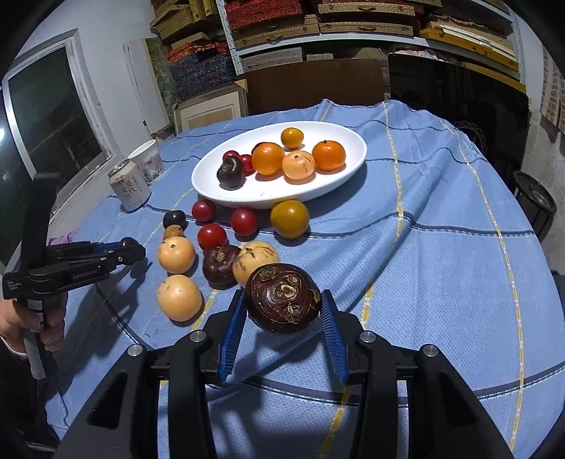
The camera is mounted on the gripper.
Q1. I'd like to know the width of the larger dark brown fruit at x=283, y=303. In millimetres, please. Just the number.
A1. 40

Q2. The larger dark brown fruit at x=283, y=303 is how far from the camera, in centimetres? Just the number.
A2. 10.6

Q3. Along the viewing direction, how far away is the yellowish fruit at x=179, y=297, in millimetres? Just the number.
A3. 159

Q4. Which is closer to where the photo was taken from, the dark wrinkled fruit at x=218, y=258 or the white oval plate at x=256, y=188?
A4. dark wrinkled fruit

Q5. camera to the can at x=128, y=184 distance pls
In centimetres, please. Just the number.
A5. 30.9

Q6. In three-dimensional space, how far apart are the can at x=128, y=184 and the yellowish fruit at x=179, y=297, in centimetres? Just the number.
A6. 28.8

